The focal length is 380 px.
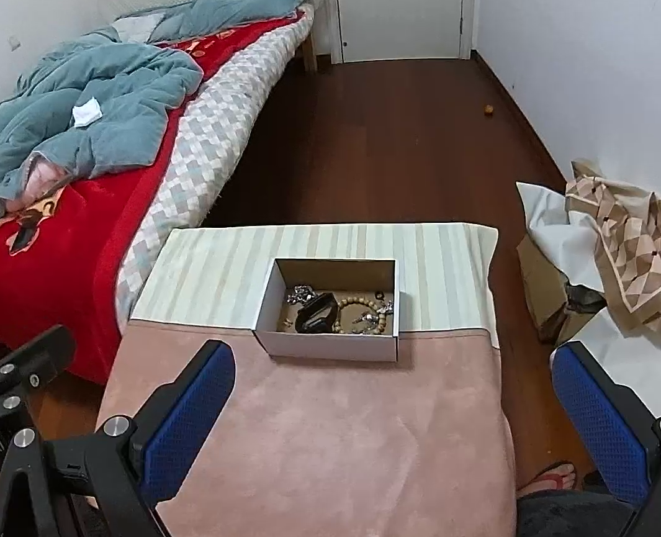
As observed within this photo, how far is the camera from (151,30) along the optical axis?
5.855 feet

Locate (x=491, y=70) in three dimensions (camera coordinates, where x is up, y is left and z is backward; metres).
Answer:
(1.154, -0.912, -1.869)

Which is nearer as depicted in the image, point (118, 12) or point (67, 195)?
point (67, 195)

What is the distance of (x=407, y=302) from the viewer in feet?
1.81

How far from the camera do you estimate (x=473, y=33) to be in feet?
6.66

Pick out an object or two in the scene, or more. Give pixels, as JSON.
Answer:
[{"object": "black band", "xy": [316, 316]}]

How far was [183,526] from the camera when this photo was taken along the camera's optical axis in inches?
14.96

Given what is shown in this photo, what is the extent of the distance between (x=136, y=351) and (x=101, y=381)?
1.065 ft

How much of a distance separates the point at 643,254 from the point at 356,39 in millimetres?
2189

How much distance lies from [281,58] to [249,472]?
1445 mm

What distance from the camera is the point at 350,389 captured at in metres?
0.48

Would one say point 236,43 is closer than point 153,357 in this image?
No

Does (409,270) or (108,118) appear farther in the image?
(108,118)

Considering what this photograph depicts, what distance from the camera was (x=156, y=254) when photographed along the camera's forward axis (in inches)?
26.84

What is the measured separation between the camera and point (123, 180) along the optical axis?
2.571 ft

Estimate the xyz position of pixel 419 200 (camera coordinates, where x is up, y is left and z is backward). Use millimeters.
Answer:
(243, -317, -1337)

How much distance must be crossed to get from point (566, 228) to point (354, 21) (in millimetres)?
1966

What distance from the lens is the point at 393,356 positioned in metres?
0.48
